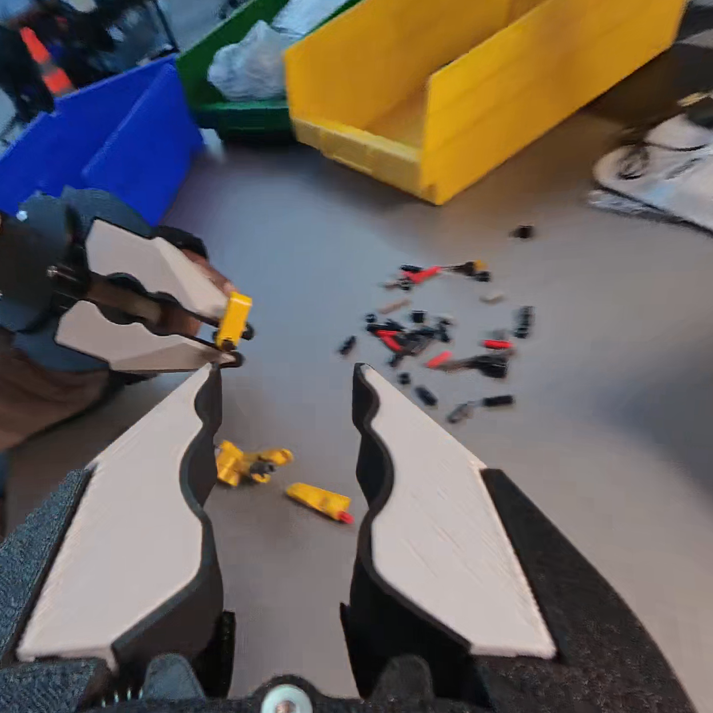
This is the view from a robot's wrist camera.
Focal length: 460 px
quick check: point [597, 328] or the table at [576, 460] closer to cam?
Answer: the table at [576, 460]
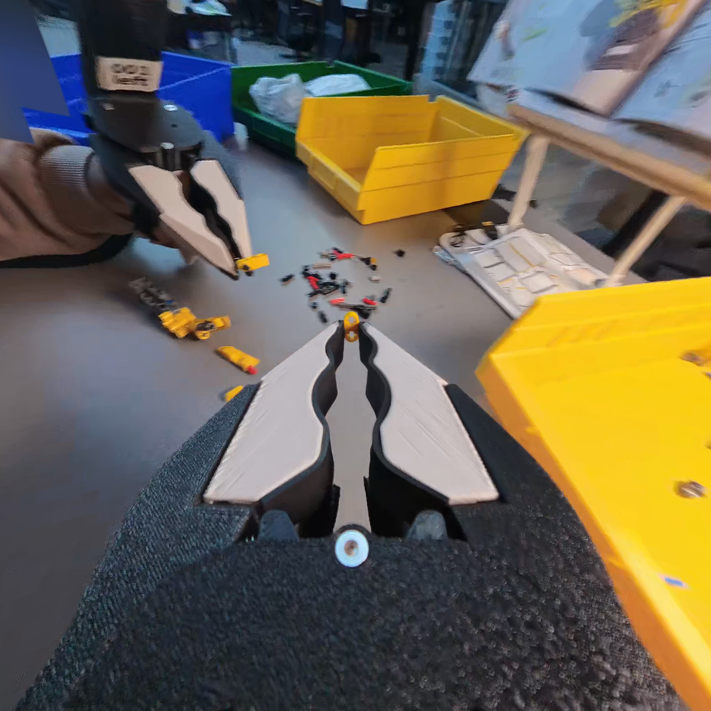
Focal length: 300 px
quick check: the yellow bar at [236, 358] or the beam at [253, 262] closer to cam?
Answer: the beam
